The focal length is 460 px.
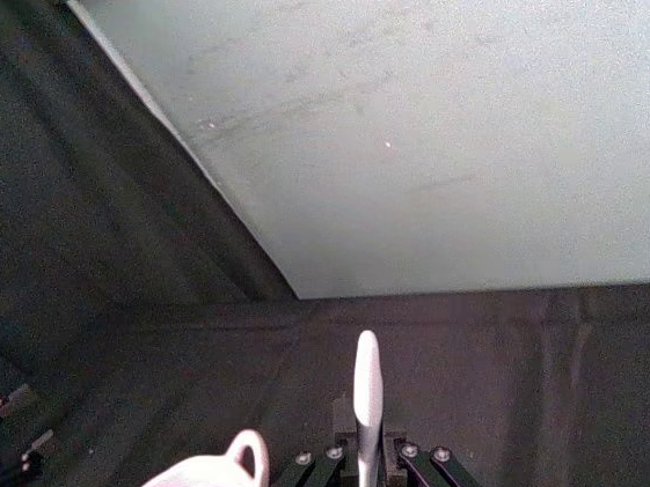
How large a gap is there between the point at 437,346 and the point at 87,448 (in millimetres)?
450

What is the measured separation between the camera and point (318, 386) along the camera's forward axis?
43.0cm

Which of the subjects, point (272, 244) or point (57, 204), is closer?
point (57, 204)

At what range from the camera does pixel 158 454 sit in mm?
477

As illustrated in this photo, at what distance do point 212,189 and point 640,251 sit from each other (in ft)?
2.521

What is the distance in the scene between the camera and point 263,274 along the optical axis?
3.422 ft

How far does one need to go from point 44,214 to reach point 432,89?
717 millimetres

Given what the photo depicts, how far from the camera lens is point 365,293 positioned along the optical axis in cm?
100.6

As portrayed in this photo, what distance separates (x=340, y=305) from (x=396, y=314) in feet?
0.271

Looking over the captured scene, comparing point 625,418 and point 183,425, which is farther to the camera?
point 183,425

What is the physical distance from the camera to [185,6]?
2.352 feet

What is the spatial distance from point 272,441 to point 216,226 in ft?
2.073

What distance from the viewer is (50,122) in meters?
0.826

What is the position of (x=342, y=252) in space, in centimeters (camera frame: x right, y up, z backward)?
(3.6, -1.9, -95.1)

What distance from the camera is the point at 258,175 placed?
90.4 centimetres

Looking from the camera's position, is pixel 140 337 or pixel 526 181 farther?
pixel 140 337

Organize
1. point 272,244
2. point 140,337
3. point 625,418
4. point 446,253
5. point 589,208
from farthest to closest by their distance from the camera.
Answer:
point 272,244 → point 446,253 → point 140,337 → point 589,208 → point 625,418

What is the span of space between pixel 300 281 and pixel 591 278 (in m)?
0.608

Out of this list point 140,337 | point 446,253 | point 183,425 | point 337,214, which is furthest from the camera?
point 337,214

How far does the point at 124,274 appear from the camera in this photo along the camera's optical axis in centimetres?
93.9

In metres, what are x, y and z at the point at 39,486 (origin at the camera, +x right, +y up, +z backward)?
(-0.337, -0.288, -0.545)

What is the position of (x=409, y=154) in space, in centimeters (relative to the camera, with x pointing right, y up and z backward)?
(13.4, 14.2, -72.0)

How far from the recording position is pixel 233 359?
1.774 feet
